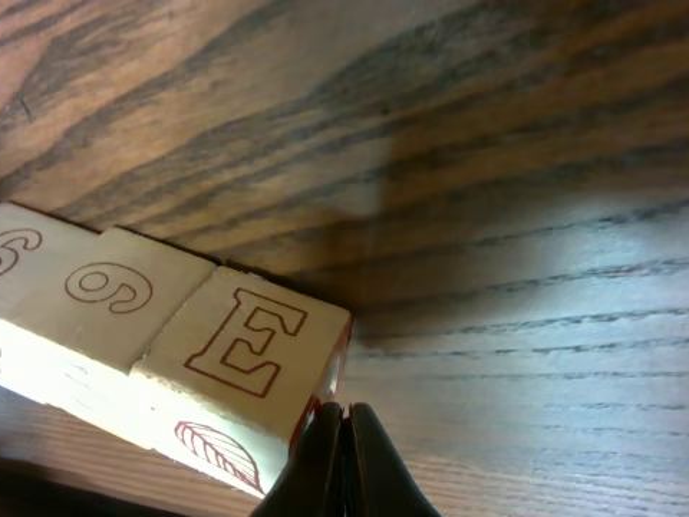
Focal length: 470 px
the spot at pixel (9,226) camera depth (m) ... 0.106
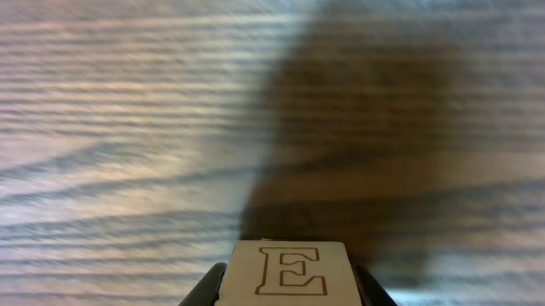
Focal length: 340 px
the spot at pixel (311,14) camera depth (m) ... 0.079
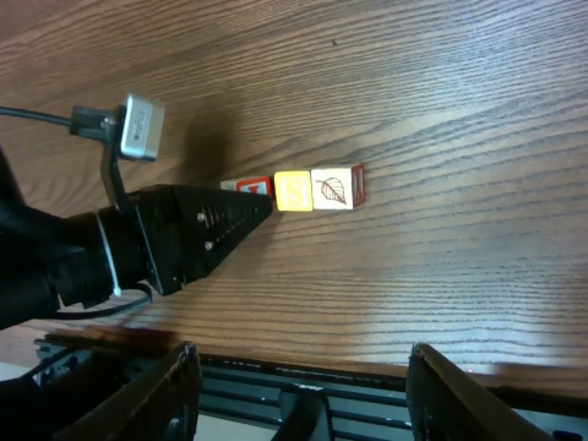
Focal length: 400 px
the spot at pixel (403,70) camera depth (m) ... 0.273
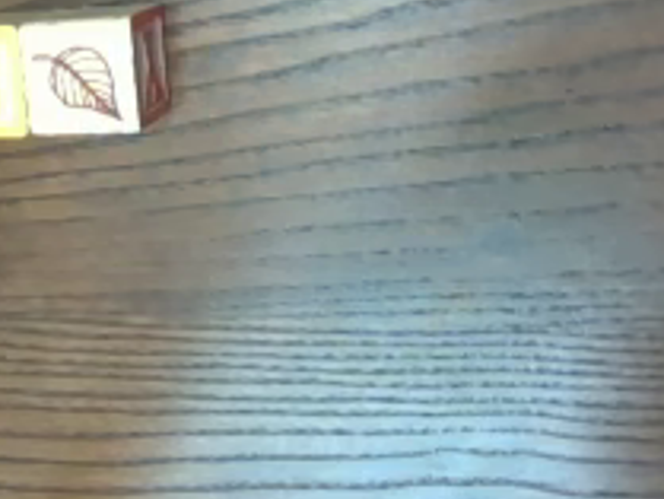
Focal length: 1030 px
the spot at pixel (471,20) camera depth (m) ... 0.268
